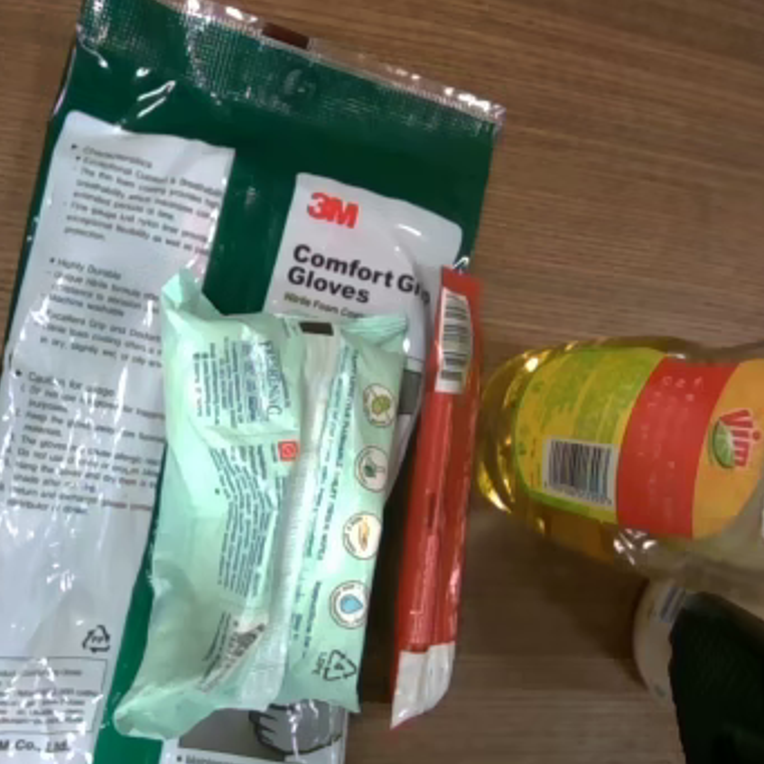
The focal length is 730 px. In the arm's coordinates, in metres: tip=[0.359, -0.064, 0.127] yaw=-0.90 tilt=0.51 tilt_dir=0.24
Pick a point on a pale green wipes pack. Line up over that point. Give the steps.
Pale green wipes pack: at (283, 382)
Spot straight below the gripper: (202, 510)
Gap right in the image ~ 0.020 m
Gap up in the image ~ 0.035 m
Image right, in the arm's axes = (cos(yaw), sin(yaw)) = (cos(-0.90), sin(-0.90)) = (0.622, -0.783)
Image up, in the arm's axes = (-sin(yaw), cos(yaw)) = (0.783, 0.622)
Move = gap right * image right + gap up * image up = 0.020 * (0.622, -0.783) + 0.035 * (0.783, 0.622) = (0.040, 0.006) m
New position = tip + move = (0.359, -0.064) + (0.040, 0.006) = (0.399, -0.058) m
Distance to move = sqrt(0.040**2 + 0.006**2) = 0.040 m
Lined up to begin with (within 0.02 m)? 0.040 >= 0.02, so no
